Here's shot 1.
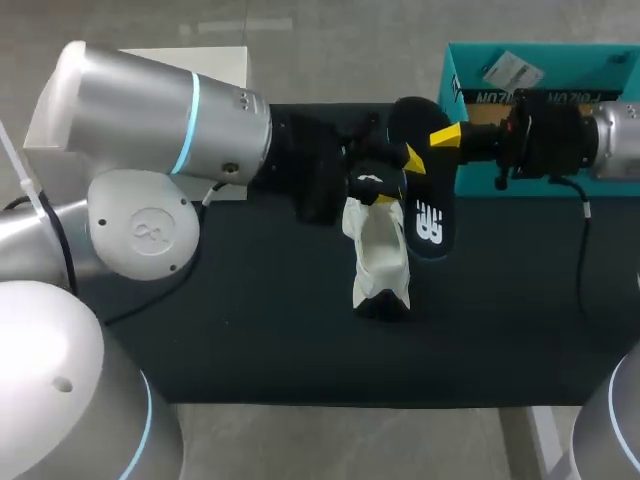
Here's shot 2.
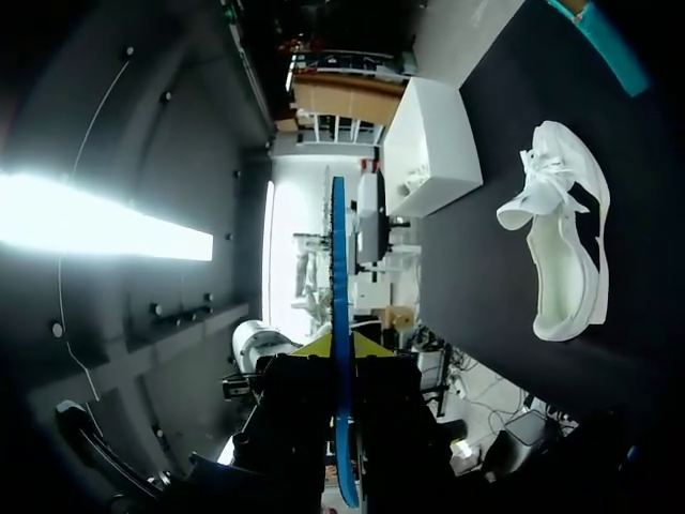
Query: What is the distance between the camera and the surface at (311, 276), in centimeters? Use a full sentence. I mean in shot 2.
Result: The surface at (311, 276) appears at a camera distance of 249 cm.
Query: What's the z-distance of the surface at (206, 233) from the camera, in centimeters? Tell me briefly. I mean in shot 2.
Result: The depth of the surface at (206, 233) is 215 cm.
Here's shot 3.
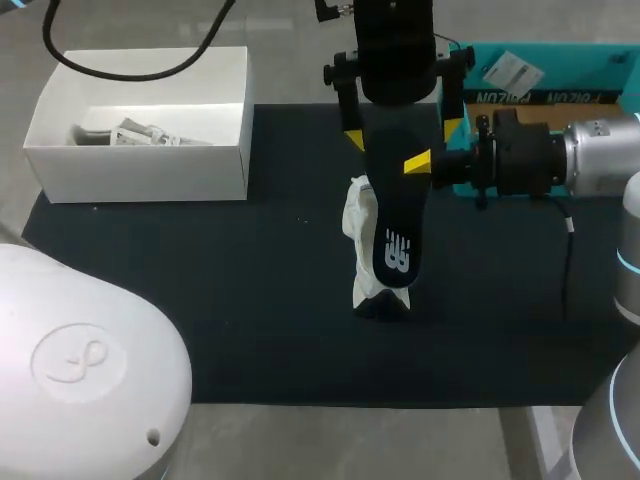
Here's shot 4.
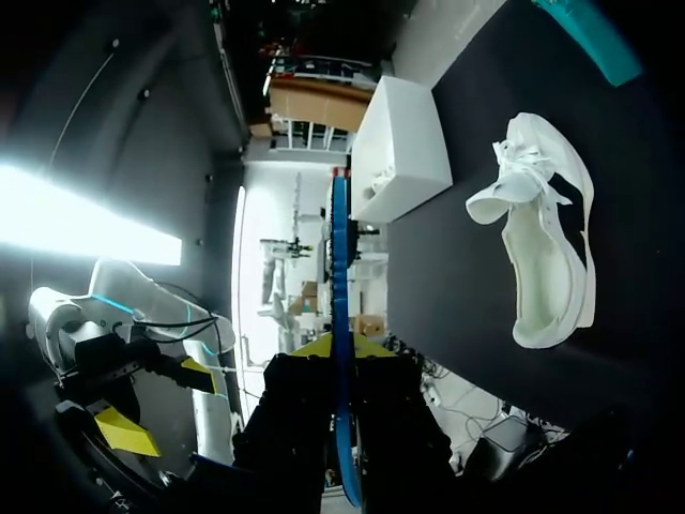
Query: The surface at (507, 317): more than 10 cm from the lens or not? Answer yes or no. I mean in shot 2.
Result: Yes.
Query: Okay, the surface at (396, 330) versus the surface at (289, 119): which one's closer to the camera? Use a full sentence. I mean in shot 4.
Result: In the comparison between the surface at (396, 330) and the surface at (289, 119), the closer to the camera is the surface at (396, 330).
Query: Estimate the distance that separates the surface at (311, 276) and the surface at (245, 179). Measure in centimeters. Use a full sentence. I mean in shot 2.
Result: A straight line from the surface at (311, 276) to the surface at (245, 179) would be 366 cm long.
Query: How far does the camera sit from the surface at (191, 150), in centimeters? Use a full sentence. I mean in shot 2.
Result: Judging by eye, the surface at (191, 150) is 268 cm from the camera.
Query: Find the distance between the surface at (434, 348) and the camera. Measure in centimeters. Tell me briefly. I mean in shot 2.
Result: The surface at (434, 348) is at a depth of 177 cm.
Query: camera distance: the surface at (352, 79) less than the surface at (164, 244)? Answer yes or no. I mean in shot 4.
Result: No.
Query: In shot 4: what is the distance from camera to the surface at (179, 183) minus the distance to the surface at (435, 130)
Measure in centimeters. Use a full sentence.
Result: Relative to the camera, the surface at (179, 183) is deeper than the surface at (435, 130) by 263 cm.
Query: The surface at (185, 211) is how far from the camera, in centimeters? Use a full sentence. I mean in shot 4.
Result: The distance between the lens and the surface at (185, 211) is 347 cm.
